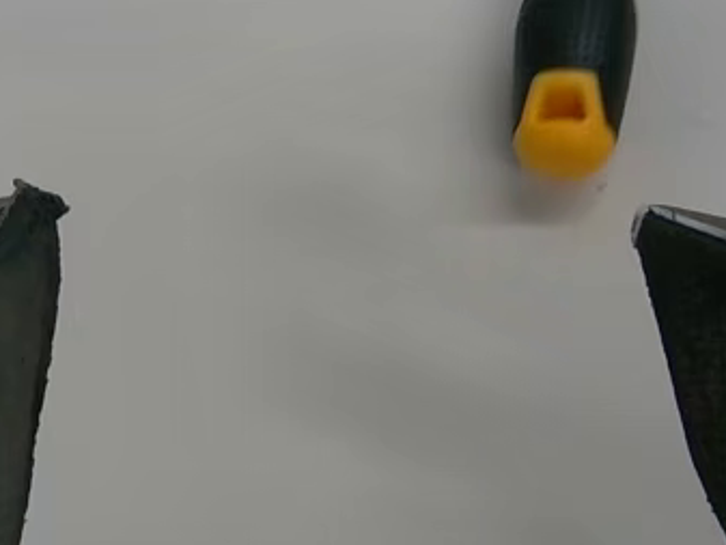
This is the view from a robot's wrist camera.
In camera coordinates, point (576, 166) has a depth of 17.8 cm.
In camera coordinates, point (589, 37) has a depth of 18.4 cm.
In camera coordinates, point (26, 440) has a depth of 8.1 cm.
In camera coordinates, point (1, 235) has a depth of 7.7 cm.
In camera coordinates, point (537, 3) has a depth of 19.5 cm.
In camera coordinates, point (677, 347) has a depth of 9.5 cm.
